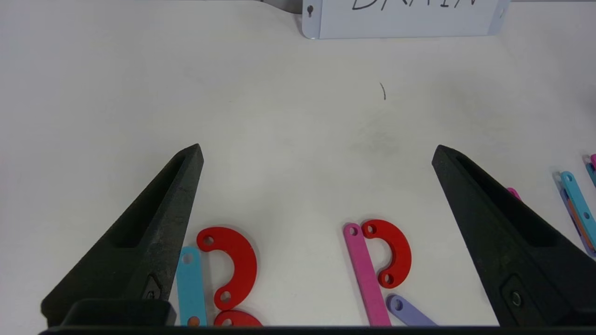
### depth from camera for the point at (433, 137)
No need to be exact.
38 cm.

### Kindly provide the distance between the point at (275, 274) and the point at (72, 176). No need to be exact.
20 cm.

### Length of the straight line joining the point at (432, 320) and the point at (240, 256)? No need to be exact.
20 cm.

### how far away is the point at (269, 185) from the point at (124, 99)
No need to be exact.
17 cm.

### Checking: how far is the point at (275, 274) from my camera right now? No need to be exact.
28 cm.

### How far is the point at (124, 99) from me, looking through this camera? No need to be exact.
31 cm.

